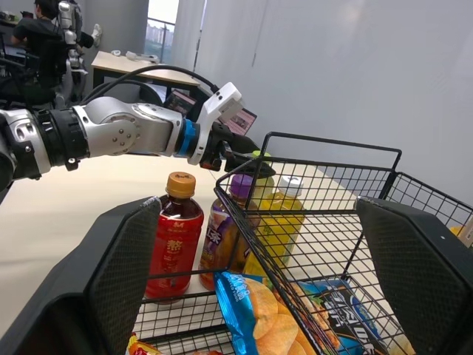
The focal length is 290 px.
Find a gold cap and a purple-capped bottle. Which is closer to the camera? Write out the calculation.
Gold cap: at (181, 183), depth ~ 29.5 cm
Purple-capped bottle: at (222, 229), depth ~ 34.6 cm
Depths: 29.5 < 34.6
Answer: gold cap
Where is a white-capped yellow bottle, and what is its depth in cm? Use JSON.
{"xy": [290, 223], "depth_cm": 35.0}
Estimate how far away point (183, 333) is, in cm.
30.9
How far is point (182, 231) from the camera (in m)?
0.309
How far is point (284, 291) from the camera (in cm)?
15.0
